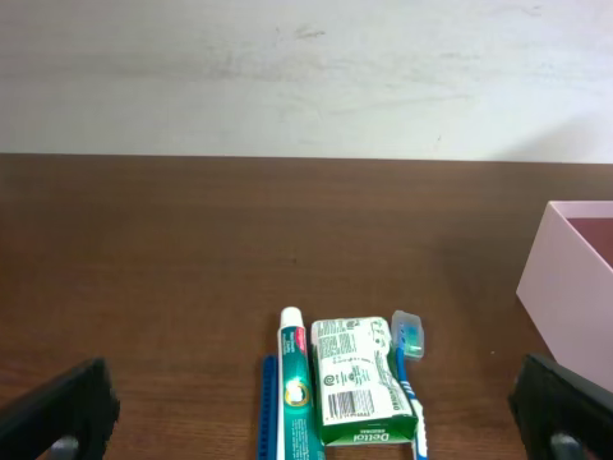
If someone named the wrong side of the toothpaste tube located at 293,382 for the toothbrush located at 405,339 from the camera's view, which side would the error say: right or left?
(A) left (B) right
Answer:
A
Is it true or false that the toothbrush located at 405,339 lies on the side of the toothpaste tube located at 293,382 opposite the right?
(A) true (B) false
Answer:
B
